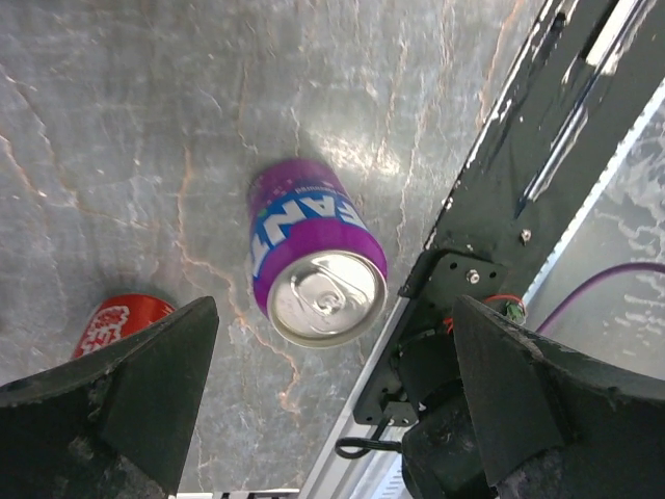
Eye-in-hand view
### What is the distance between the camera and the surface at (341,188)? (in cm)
23.2 cm

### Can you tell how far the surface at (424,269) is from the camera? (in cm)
33.1 cm

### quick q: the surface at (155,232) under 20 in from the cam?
Yep

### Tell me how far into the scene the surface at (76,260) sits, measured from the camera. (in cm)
26.3 cm

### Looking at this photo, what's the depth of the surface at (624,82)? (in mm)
279 mm

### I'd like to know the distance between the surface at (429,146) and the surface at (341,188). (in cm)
8.3 cm

